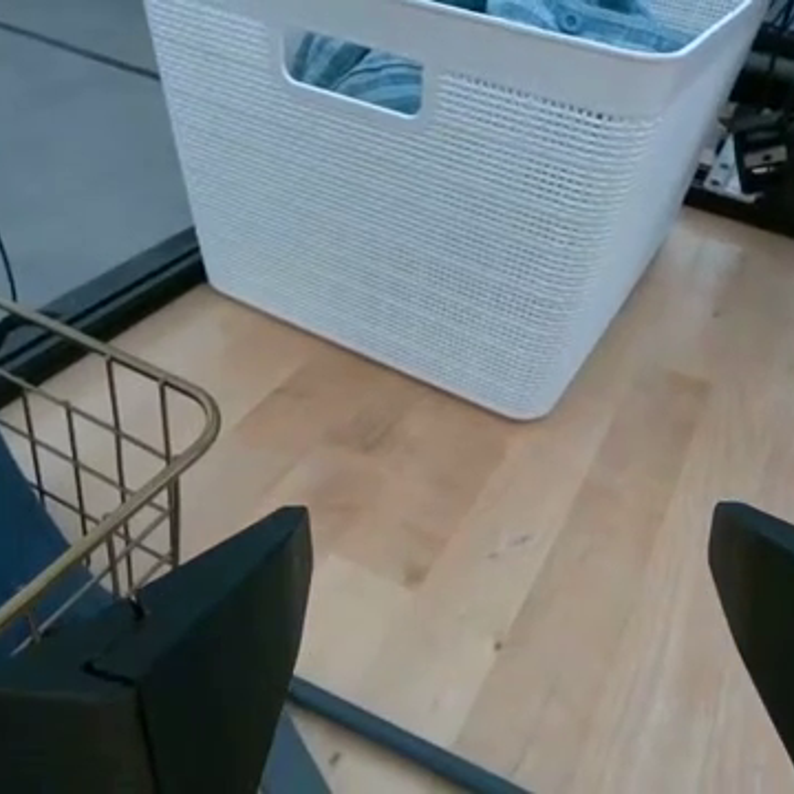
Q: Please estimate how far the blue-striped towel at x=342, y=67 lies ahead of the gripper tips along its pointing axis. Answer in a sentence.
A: Counting only the direction the gripper points, the blue-striped towel at x=342, y=67 is ahead of the jaw tips by 341 millimeters.
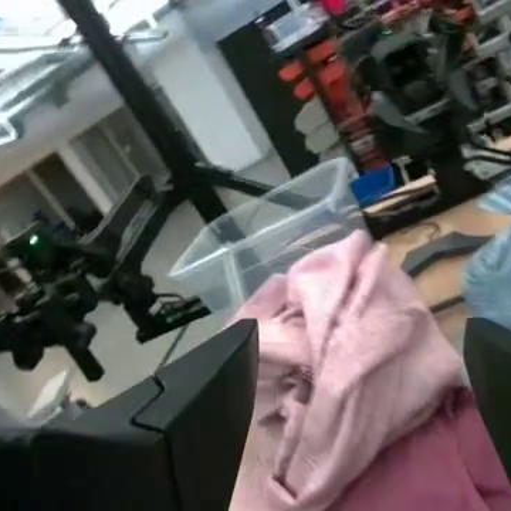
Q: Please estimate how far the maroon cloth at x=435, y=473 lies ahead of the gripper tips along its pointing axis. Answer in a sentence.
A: Counting only the direction the gripper points, the maroon cloth at x=435, y=473 is ahead of the jaw tips by 143 millimeters.
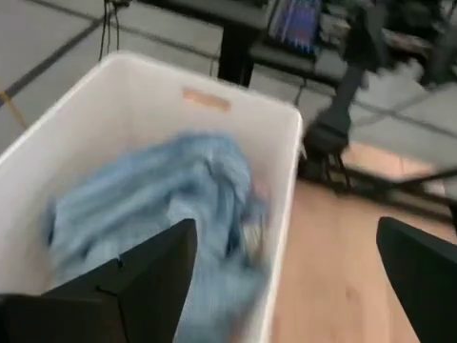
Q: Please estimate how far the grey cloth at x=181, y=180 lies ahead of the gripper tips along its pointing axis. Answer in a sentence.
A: Counting only the direction the gripper points, the grey cloth at x=181, y=180 is ahead of the jaw tips by 211 millimeters.
